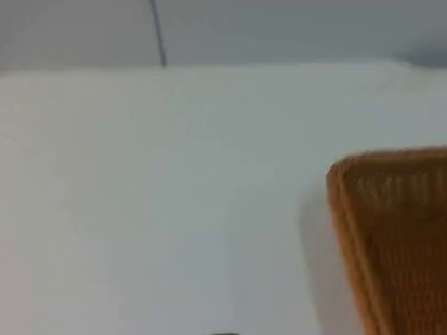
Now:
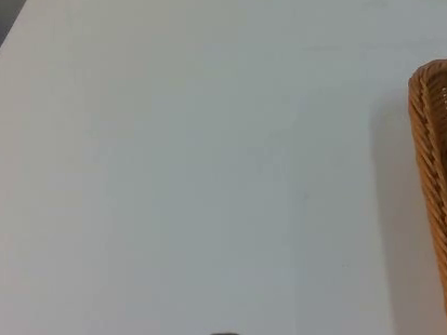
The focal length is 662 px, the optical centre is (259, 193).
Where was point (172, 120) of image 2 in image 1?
[105, 234]
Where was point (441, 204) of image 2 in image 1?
[367, 291]
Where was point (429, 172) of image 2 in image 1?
[354, 261]
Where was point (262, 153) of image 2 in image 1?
[196, 258]
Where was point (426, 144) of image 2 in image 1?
[349, 234]
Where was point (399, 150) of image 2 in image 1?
[327, 241]
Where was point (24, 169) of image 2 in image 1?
out of view
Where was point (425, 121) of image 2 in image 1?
[346, 212]
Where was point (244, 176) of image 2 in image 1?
[179, 282]
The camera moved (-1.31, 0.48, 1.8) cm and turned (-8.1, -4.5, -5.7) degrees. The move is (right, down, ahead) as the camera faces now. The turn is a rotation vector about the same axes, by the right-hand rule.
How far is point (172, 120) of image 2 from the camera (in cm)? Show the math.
Same point in image 1: (105, 234)
Lens distortion: small
Without the rotation = (105, 234) rotated by (8.1, 4.5, 5.7) degrees = (160, 128)
Disparity in x = 160 − 172 = -12 px
Pixels from centre = 160 − 259 = -99 px
Depth = (focal length × move right − pixels from centre × move ahead) ÷ disparity = (662 × (-1.31) − (-99) × 1.8) ÷ (-12) = (-867.22 − (-178.2)) ÷ (-12) = -689.02 ÷ (-12) = 57.4 cm
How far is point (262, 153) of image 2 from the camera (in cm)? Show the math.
Same point in image 1: (196, 258)
Lens distortion: small
Without the rotation = (196, 258) rotated by (8.1, 4.5, 5.7) degrees = (247, 160)
Disparity in x = 247 − 262 = -15 px
Pixels from centre = 247 − 259 = -12 px
Depth = (focal length × move right − pixels from centre × move ahead) ÷ disparity = (662 × (-1.31) − (-12) × 1.8) ÷ (-15) = (-867.22 − (-21.6)) ÷ (-15) = -845.62 ÷ (-15) = 56.4 cm
